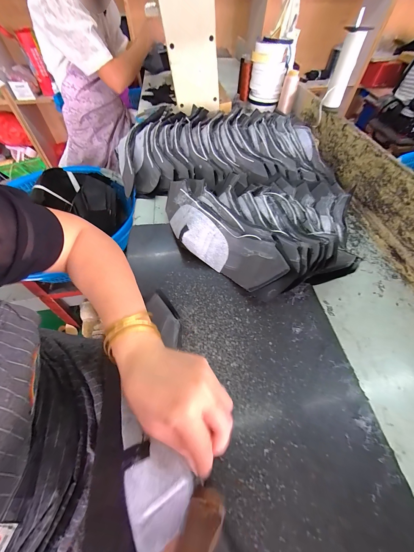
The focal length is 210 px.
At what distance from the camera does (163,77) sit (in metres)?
1.063

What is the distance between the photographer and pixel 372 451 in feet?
0.713

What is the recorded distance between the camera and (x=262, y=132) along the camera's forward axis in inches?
21.62

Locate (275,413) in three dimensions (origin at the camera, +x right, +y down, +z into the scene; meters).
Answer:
(0.075, 0.152, 0.234)

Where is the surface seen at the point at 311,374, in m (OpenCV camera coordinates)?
(0.127, 0.120, 0.260)

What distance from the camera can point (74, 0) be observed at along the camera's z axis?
63.6 centimetres

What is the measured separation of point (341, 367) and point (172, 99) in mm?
1031

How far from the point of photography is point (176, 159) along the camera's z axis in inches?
20.09

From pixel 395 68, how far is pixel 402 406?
215.7cm

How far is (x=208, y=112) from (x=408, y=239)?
616 millimetres

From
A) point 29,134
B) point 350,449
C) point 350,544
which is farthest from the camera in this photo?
point 29,134

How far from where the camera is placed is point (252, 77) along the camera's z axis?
0.737 meters

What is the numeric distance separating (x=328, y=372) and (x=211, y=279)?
0.199 meters

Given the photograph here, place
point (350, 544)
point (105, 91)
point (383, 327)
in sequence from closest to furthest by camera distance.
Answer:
1. point (350, 544)
2. point (383, 327)
3. point (105, 91)

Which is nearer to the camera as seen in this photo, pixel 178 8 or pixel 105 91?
pixel 178 8

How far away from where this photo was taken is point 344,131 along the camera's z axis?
518mm

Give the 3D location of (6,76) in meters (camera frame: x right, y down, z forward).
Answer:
(-1.239, -1.234, 1.314)

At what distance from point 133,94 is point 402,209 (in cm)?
175.7

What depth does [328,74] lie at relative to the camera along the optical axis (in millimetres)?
1701

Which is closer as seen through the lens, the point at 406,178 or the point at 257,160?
the point at 406,178

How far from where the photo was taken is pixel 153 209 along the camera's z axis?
496mm

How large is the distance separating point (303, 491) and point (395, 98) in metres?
1.970

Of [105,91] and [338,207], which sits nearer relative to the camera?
[338,207]
